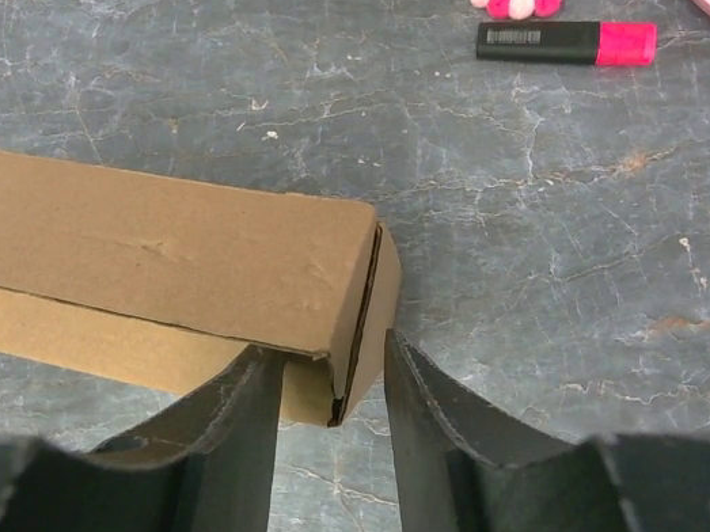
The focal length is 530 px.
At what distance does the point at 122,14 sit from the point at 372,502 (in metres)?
0.38

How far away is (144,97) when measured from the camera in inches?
14.70

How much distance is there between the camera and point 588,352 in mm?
315

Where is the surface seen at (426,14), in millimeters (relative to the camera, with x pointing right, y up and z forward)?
(49, 170, 359)

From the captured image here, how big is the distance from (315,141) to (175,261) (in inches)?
8.42

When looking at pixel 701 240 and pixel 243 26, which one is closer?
pixel 701 240

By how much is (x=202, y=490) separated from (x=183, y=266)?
103 mm

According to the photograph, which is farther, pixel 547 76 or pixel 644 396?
pixel 547 76

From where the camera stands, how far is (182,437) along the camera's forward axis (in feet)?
0.25

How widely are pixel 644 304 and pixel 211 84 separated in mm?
315

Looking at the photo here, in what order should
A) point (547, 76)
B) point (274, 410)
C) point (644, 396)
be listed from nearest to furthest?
point (274, 410)
point (644, 396)
point (547, 76)

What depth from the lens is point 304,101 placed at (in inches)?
14.14

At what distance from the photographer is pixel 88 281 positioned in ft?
0.51

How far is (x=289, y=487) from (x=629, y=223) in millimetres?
261

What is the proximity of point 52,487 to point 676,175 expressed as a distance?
367 millimetres

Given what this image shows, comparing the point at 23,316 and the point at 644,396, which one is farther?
the point at 644,396

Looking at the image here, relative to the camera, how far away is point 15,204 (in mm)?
174

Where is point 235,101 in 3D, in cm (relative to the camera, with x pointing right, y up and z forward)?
(-8.3, 11.4, 36.5)

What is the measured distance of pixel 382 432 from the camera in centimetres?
32.1

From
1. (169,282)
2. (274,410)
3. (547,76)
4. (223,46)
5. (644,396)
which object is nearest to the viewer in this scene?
(274,410)

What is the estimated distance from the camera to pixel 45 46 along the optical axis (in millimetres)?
389

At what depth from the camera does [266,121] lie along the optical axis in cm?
36.0

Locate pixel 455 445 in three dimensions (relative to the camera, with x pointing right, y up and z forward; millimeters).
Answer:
(13, -24, 71)
